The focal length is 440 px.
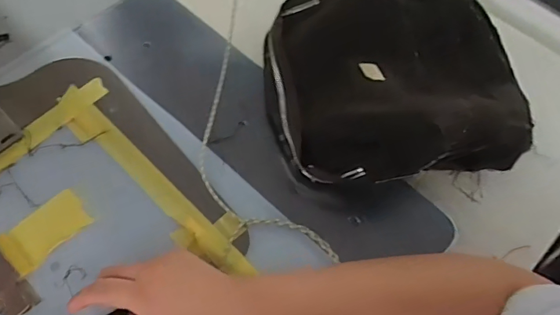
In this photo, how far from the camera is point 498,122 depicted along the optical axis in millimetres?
464

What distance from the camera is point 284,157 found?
468mm

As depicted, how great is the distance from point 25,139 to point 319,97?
11.97 inches

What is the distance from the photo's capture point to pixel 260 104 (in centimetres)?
49.7

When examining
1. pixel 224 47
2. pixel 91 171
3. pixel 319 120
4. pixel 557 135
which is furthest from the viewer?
pixel 557 135

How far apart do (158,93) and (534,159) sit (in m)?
0.393

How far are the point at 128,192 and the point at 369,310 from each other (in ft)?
0.779

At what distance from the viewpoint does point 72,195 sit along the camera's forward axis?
402 millimetres

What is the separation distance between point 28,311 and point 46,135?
0.583 ft

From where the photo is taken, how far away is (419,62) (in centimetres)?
50.4

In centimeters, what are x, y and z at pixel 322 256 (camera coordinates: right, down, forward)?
(3.6, 9.0, 41.6)

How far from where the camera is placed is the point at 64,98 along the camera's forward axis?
1.478ft

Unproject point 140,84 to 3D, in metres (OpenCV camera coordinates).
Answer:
(-0.158, -0.082, 0.482)

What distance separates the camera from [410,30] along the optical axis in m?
0.527

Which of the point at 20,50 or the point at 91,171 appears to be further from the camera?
the point at 20,50

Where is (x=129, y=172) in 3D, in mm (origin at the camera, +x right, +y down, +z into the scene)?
(-148, 14, 418)

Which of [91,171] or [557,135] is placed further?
[557,135]

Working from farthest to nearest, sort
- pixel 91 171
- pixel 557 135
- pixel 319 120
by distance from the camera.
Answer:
pixel 557 135 > pixel 319 120 > pixel 91 171

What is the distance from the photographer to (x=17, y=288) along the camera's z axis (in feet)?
1.151

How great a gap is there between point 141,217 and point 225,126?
13.2cm

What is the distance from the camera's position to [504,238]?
1.588 ft

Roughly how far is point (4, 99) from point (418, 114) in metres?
0.415
